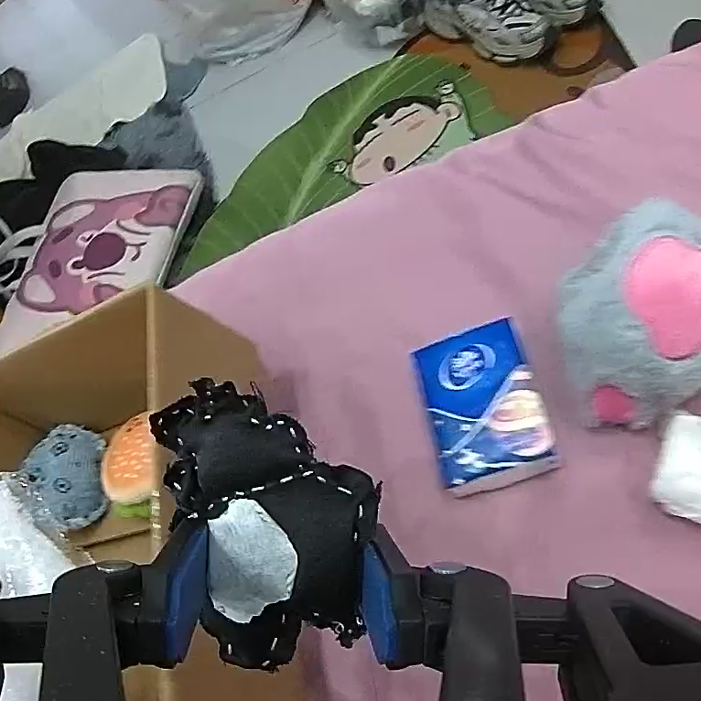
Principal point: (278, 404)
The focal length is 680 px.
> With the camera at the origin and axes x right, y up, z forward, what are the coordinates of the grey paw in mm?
(142, 21, 227)
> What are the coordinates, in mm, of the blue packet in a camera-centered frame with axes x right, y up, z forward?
(90, -13, 287)
